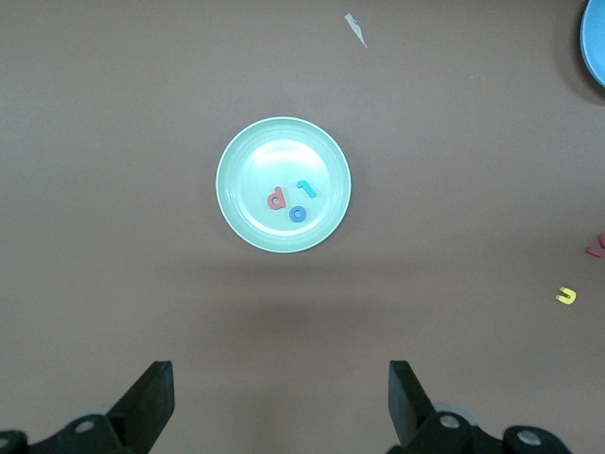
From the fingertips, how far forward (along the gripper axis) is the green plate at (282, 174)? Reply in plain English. The gripper's remaining advance to be level with the green plate at (282, 174) is 399 millimetres.
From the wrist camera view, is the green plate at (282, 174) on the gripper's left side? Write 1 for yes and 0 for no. 1
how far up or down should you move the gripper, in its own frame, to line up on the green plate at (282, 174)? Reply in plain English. In the gripper frame, the vertical correction needed to align with the green plate at (282, 174) is 113 millimetres up.
